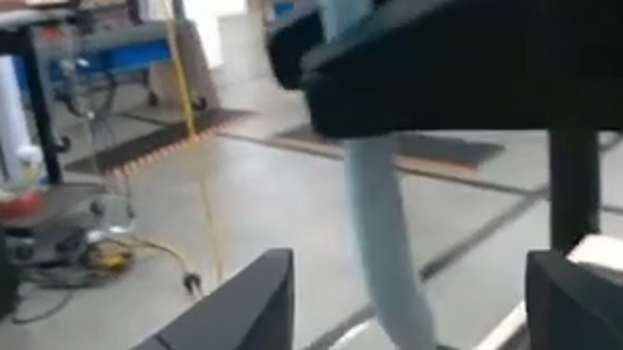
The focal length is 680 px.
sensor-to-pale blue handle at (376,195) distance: 0.4 ft
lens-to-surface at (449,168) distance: 11.5 ft
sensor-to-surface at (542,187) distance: 10.3 ft
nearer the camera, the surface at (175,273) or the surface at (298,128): The surface at (175,273)
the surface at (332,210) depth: 10.3 ft
